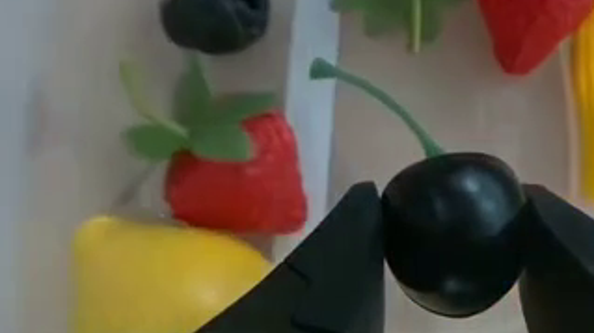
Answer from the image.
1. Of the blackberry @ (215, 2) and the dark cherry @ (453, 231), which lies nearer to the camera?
dark cherry
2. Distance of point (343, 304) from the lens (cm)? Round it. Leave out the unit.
7
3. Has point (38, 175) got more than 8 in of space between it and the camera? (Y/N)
N
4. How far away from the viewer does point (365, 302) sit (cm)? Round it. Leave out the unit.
7
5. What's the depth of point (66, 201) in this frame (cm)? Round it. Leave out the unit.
17
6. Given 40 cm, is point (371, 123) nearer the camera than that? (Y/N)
Y
